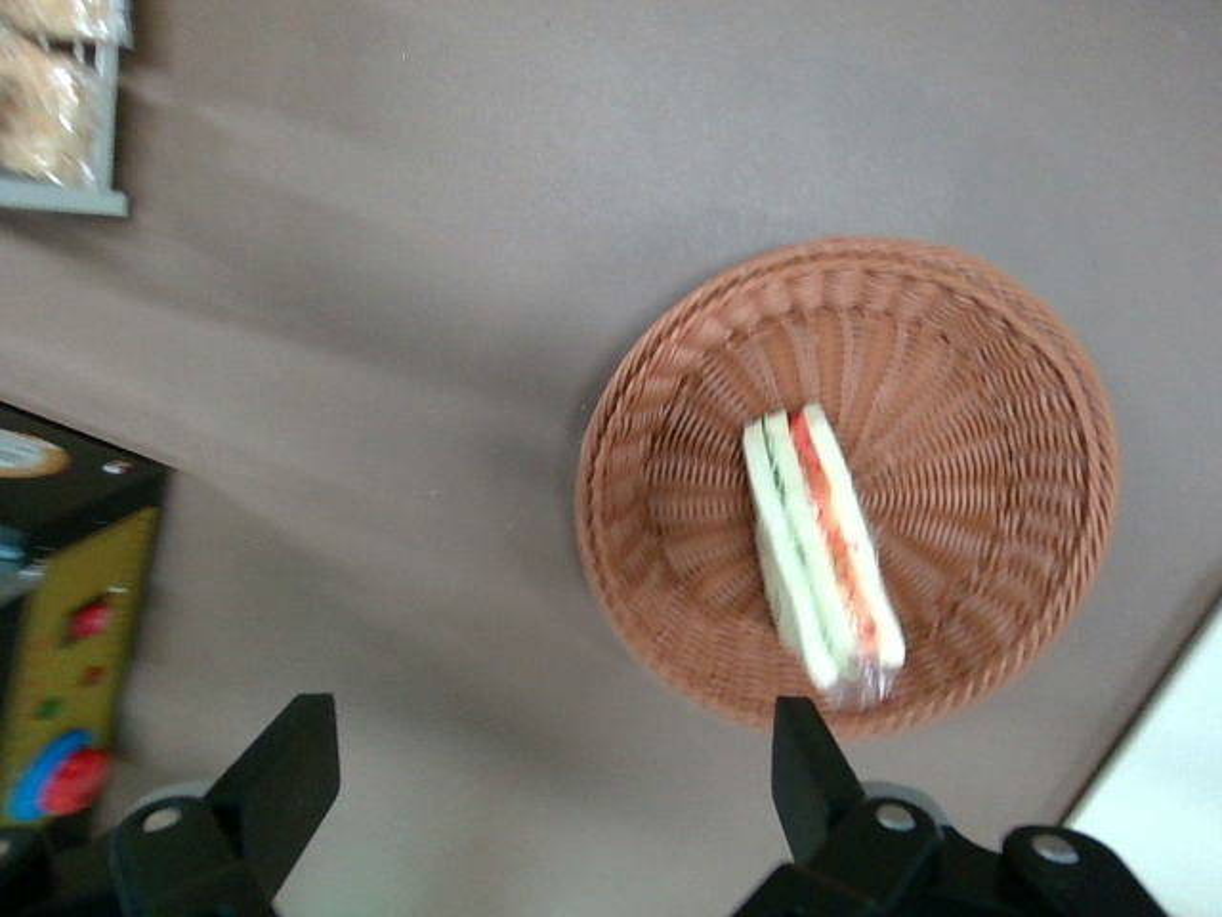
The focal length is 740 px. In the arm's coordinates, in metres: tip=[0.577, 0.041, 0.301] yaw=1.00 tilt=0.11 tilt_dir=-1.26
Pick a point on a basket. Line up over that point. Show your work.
Basket: pixel (961, 396)
Where the gripper would land: (625, 442)
Gap right in the picture: about 0.195 m
Gap up in the picture: about 0.022 m
Picture right, in the arm's axes = (cos(yaw), sin(yaw)) = (cos(1.00), sin(1.00)) = (0.540, 0.841)
Picture up, in the arm's axes = (-sin(yaw), cos(yaw)) = (-0.841, 0.540)
Move = gap right * picture right + gap up * picture up = 0.195 * (0.540, 0.841) + 0.022 * (-0.841, 0.540) = (0.087, 0.176) m
Target = tip + move = (0.577, 0.041) + (0.087, 0.176) = (0.664, 0.217) m
Length of the move = sqrt(0.087^2 + 0.176^2) = 0.196 m
Lined up already (within 0.02 m)? 0.196 >= 0.02, so no
